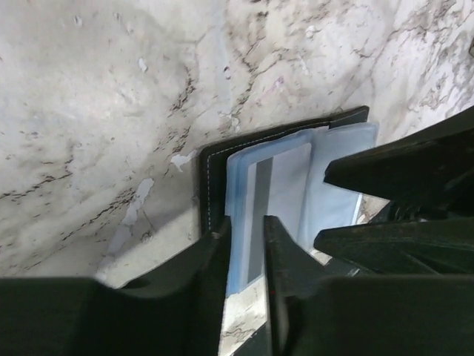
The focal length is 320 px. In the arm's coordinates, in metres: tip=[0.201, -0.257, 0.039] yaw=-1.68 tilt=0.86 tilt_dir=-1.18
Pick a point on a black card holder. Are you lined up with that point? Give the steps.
Black card holder: at (215, 153)
Spot straight below the gripper: (217, 204)
Gap right in the picture ~ 0.002 m
Gap up in the picture ~ 0.026 m
Picture right, in the arm's axes = (cos(yaw), sin(yaw)) = (cos(-1.68), sin(-1.68)) = (-0.109, -0.994)
Picture up, in the arm's axes = (-sin(yaw), cos(yaw)) = (0.994, -0.109)
Move = gap right * picture right + gap up * picture up = 0.002 * (-0.109, -0.994) + 0.026 * (0.994, -0.109) = (0.026, -0.005) m
New position = tip + move = (0.201, -0.257) + (0.026, -0.005) = (0.227, -0.262) m
Distance to move = sqrt(0.026**2 + (-0.005)**2) = 0.026 m
Lined up (within 0.02 m)? 0.026 >= 0.02, so no
